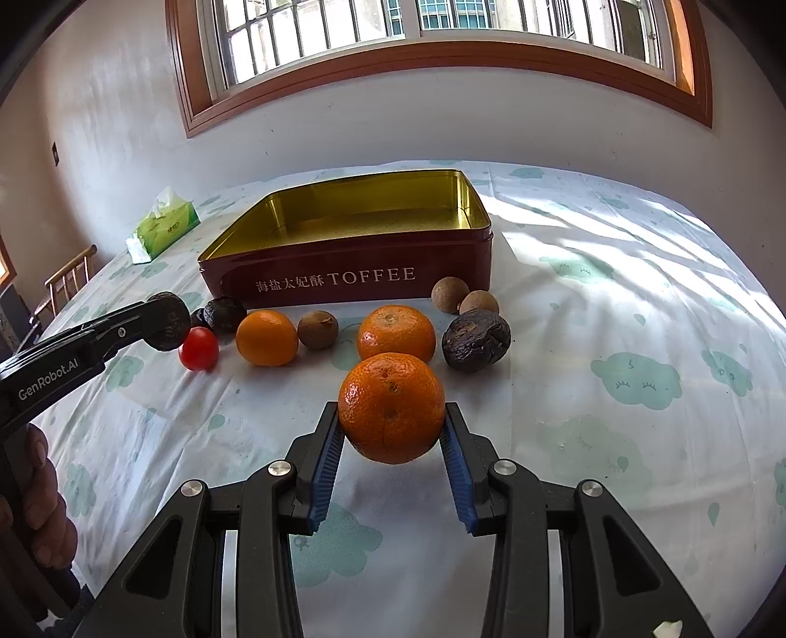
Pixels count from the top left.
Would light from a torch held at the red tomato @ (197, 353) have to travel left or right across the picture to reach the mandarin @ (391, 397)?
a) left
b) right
b) right

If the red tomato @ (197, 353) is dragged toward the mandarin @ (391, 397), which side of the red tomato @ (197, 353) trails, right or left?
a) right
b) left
b) left

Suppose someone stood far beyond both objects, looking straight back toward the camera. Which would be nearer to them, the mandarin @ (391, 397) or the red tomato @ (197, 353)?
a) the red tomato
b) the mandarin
a) the red tomato

